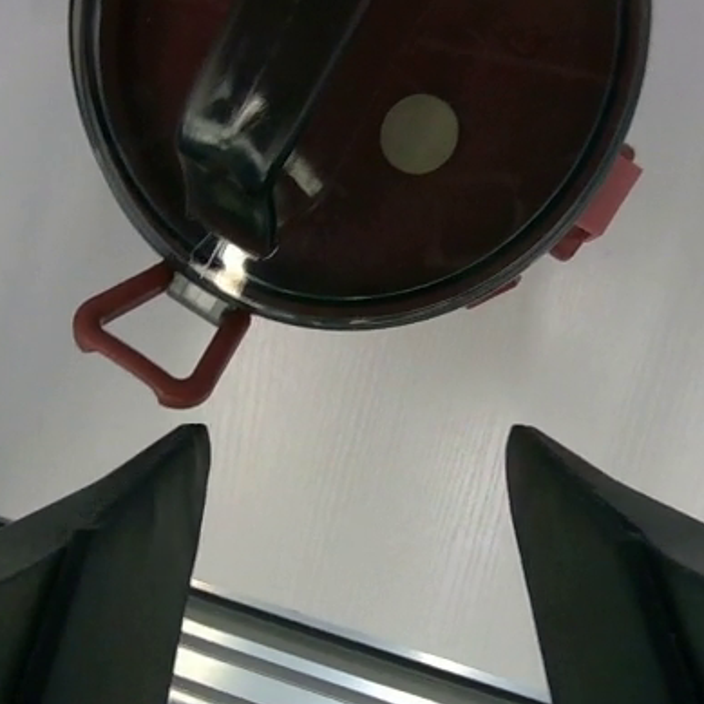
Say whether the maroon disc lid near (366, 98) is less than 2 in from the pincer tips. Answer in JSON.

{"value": false}

